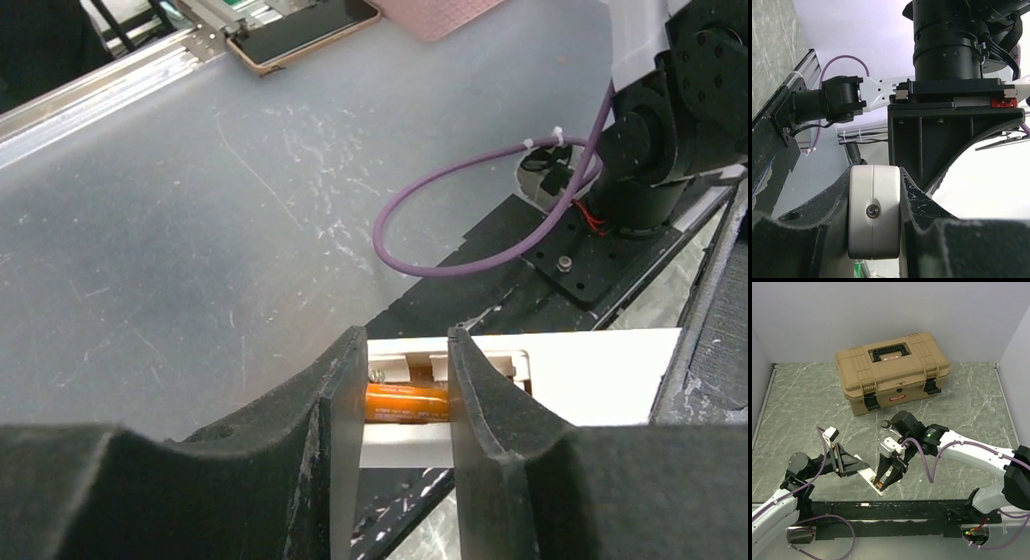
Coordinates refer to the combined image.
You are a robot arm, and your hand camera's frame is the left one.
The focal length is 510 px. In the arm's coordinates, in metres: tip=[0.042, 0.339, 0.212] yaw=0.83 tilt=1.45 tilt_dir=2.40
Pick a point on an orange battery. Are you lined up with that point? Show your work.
Orange battery: pixel (408, 403)
Going straight down, the gripper lands at: (408, 348)
Gap right in the picture ≈ 0.001 m
Gap up in the picture ≈ -0.018 m
Picture right, in the arm's axes = (cos(yaw), sin(yaw)) = (cos(0.83), sin(0.83)) = (0.675, 0.738)
Picture up, in the arm's axes = (-sin(yaw), cos(yaw)) = (-0.738, 0.675)
Move = gap right × picture right + gap up × picture up = 0.001 × (0.675, 0.738) + (-0.018) × (-0.738, 0.675) = (0.014, -0.011) m
Goal = tip + move = (0.042, 0.339) + (0.014, -0.011) = (0.056, 0.328) m
Distance to move = √(0.014² + (-0.011)²) = 0.018 m
Lined up (within 0.02 m)? 0.018 < 0.02, so yes
